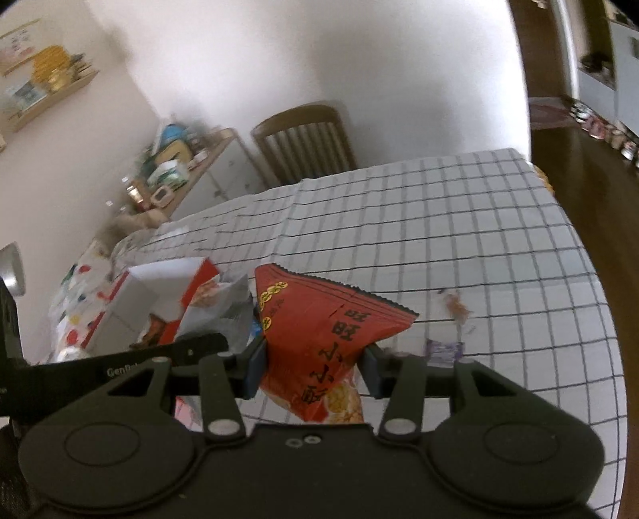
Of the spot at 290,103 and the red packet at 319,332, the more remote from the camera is the spot at 290,103.
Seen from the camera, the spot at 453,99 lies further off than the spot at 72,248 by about 0.148m.
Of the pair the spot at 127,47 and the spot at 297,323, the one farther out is the spot at 127,47.
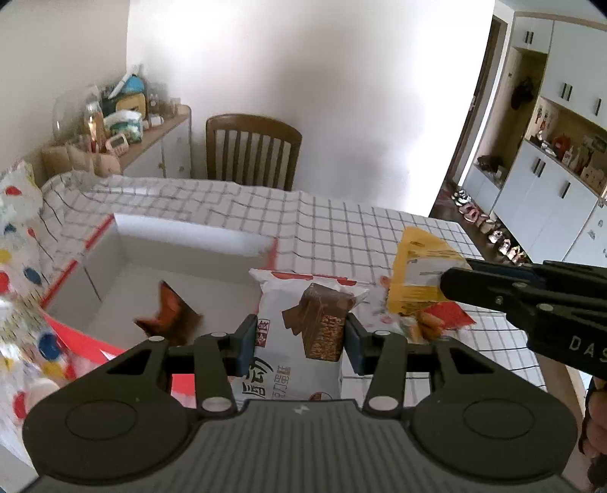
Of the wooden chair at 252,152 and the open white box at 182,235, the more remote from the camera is the wooden chair.
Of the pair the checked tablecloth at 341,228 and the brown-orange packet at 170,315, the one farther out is the checked tablecloth.
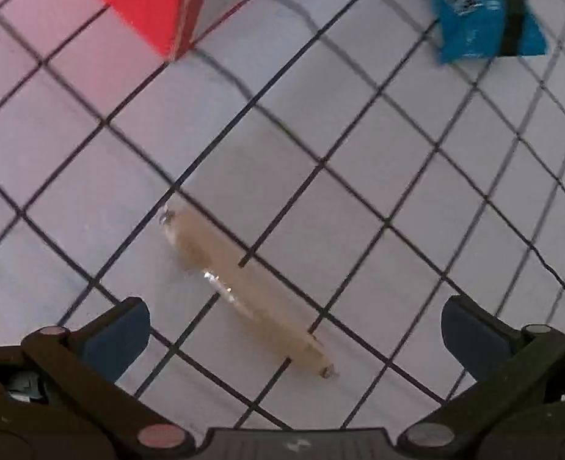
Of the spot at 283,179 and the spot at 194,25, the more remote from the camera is the spot at 283,179.
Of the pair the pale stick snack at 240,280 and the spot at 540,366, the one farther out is the pale stick snack at 240,280.
